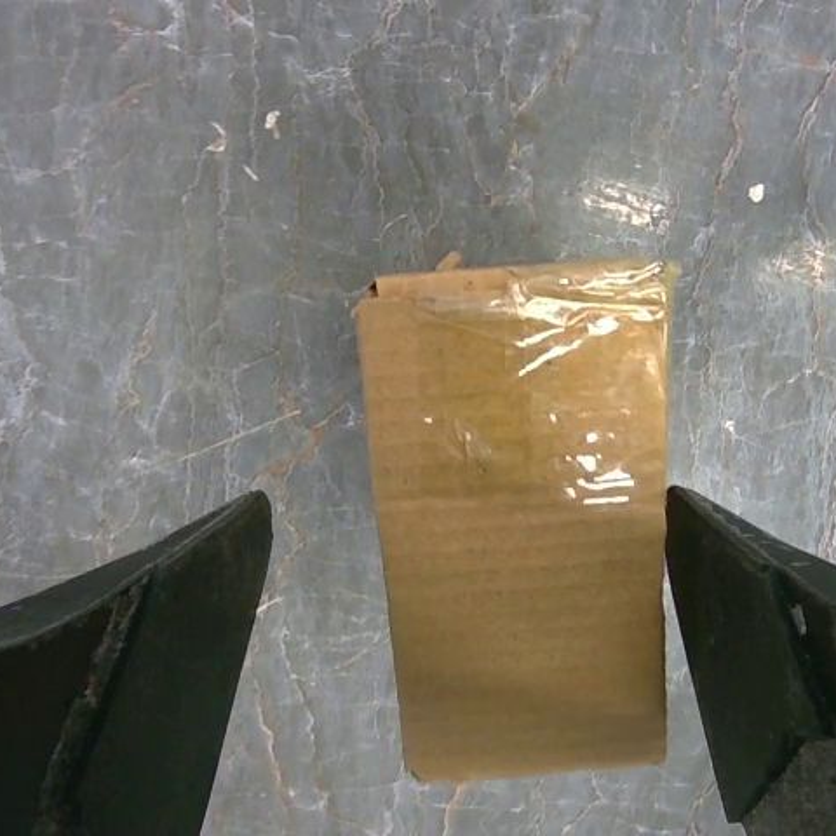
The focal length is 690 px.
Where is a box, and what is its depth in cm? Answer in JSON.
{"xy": [516, 382], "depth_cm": 11.4}
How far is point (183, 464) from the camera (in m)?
0.308
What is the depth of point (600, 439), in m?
0.116
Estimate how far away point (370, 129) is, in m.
0.282
